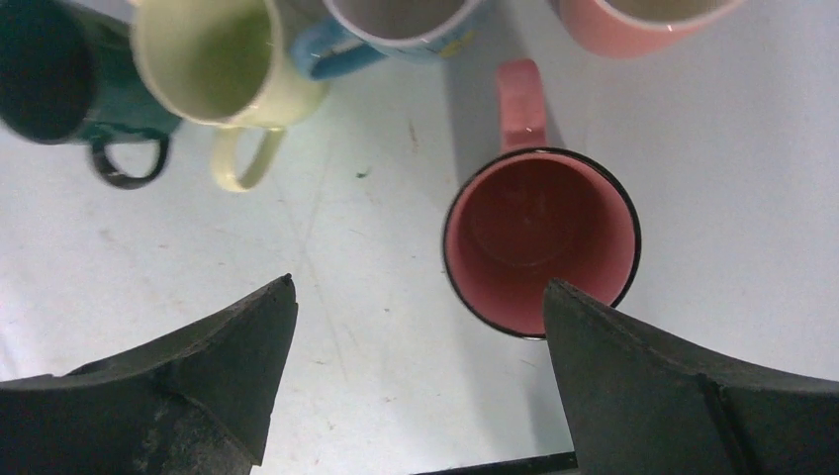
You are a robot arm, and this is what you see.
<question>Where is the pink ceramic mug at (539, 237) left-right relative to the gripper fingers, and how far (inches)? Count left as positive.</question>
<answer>-3.3</answer>
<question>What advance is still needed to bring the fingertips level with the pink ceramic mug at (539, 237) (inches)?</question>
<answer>4.2</answer>
